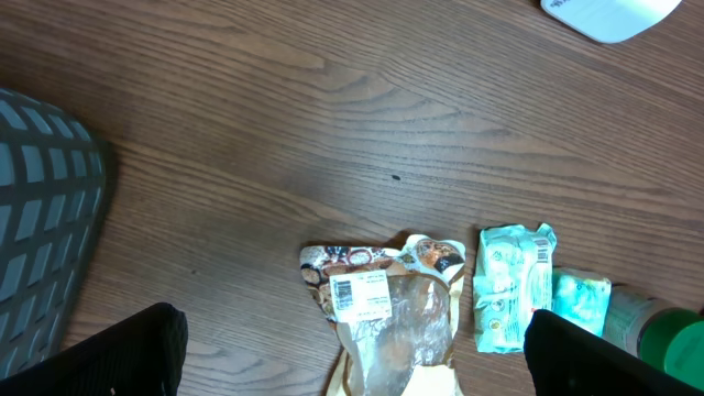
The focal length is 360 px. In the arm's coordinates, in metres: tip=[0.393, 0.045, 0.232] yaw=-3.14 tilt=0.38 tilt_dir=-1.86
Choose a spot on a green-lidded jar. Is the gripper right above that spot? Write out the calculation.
Green-lidded jar: at (653, 329)
Spot straight below the gripper: (322, 210)
Gap right in the image ≈ 0.280 m
Gap up in the image ≈ -0.093 m
Image right, in the arm's axes = (cos(yaw), sin(yaw)) = (cos(-3.14), sin(-3.14)) = (-1.000, -0.002)
Image up, in the arm's axes = (-sin(yaw), cos(yaw)) = (0.002, -1.000)
Move = gap right · image right + gap up · image up = 0.280 · (-1.000, -0.002) + (-0.093) · (0.002, -1.000) = (-0.280, 0.092) m
New position = tip + move = (0.393, 0.045) + (-0.280, 0.092) = (0.113, 0.137) m
Distance to move = √((-0.280)² + 0.092²) = 0.295 m
Lined up (within 0.02 m)? 0.295 ≥ 0.02, so no
